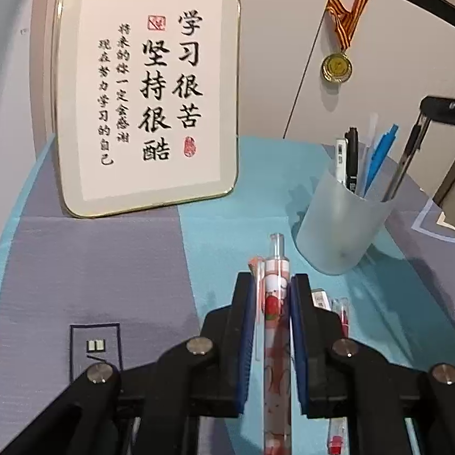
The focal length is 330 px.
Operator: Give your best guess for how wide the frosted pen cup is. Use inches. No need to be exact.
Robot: roughly 3 inches
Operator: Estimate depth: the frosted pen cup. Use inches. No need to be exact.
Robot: roughly 11 inches
